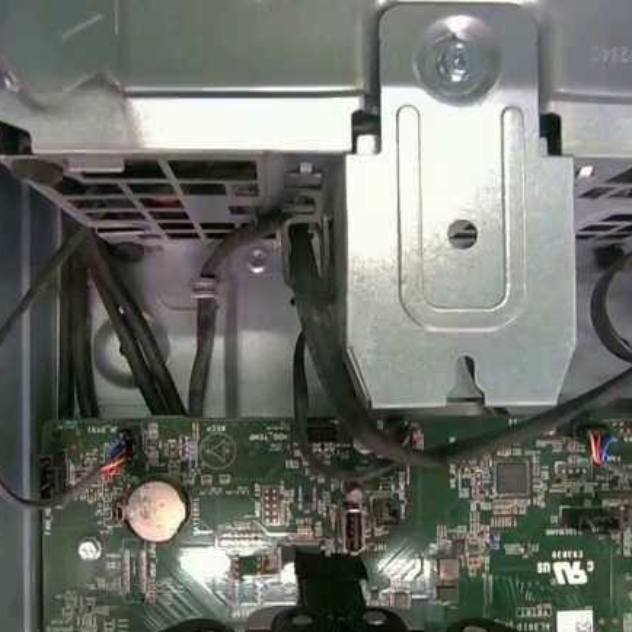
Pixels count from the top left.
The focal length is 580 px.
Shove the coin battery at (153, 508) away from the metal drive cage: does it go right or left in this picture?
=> Left
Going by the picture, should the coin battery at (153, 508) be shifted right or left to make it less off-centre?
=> Right
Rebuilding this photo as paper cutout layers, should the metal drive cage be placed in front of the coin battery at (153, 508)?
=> Yes
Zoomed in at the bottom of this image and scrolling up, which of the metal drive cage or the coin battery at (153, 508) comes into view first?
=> The coin battery
